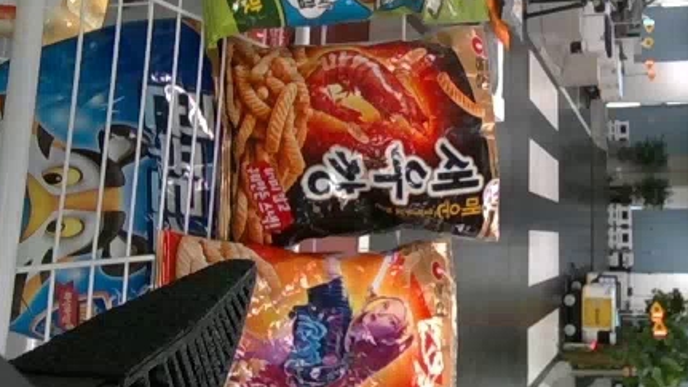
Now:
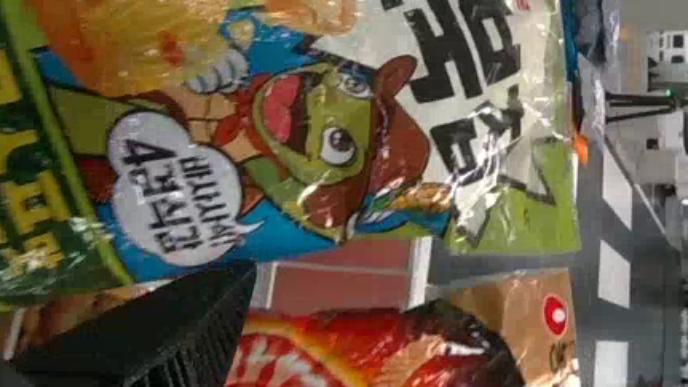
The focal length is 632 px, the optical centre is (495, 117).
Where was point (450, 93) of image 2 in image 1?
out of view
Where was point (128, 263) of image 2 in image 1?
[286, 11]
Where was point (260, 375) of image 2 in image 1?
[346, 63]
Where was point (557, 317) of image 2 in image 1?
[478, 46]
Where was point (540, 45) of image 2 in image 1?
out of view
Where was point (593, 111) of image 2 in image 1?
[512, 3]
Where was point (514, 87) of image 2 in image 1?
out of view
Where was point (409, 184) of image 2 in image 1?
out of view
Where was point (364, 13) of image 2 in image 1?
out of view
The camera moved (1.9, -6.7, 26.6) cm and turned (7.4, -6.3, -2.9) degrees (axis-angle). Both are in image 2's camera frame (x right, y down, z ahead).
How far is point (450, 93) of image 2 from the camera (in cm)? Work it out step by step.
Match in image 1: out of view, so can't triangulate
Depth ≈ 23.3 cm
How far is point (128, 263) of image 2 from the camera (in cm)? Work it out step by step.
Match in image 1: (286, 11)
Lens distortion: small
Without the rotation = (286, 11) rotated by (-7.4, 6.3, 2.9) degrees = (366, 87)
Shift in x = 366 - 128 = 238 px
Pixels from centre = 366 - 495 = -129 px
Depth = (focal length · move right - pixels from centre · move ahead) / shift = (632 · 1.9 - (-129) · 26.6) / 238 = (1200.8 - (-3431.4)) / 238 = 4632.2 / 238 = 19.5 cm
